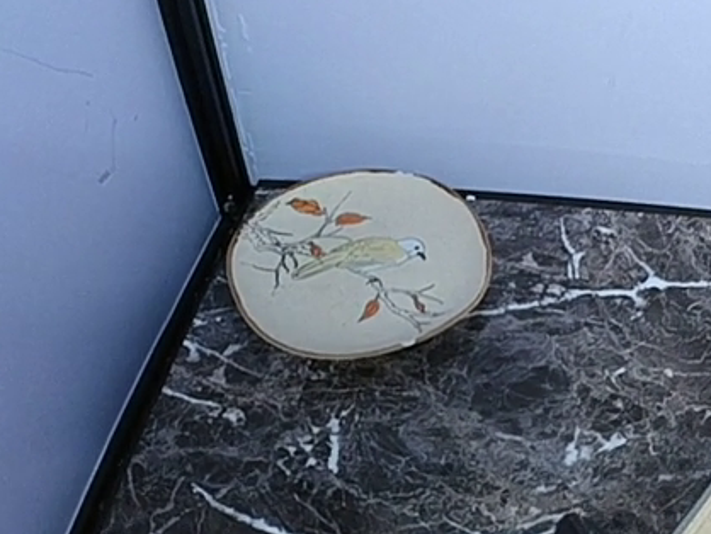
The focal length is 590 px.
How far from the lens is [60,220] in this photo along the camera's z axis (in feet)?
1.17

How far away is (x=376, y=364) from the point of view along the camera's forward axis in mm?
399

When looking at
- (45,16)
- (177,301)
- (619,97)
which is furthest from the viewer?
(177,301)

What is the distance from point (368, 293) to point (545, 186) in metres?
0.21

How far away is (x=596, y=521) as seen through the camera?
302mm

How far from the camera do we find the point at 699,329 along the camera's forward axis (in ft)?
1.26

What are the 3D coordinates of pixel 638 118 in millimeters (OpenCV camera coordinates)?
(244, -126, 451)

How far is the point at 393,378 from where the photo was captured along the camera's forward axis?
1.278 feet

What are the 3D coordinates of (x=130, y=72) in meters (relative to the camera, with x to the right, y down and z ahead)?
(-0.177, -0.153, 0.418)

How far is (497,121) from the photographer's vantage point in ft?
1.60

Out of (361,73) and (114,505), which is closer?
(114,505)

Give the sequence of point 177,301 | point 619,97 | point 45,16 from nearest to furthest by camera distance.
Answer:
1. point 45,16
2. point 619,97
3. point 177,301

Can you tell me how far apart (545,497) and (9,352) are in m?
0.34

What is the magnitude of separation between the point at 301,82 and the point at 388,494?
0.35 meters

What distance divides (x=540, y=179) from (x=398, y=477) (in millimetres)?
311

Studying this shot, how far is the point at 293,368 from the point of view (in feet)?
1.33

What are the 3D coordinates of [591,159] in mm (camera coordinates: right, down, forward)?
(212, -96, 491)

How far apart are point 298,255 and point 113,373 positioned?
0.17 m

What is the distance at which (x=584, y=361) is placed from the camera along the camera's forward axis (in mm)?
382

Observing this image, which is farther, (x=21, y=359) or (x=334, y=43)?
(x=334, y=43)

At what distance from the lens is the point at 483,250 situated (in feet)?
1.40

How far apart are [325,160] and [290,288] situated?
167mm

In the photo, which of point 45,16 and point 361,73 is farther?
point 361,73
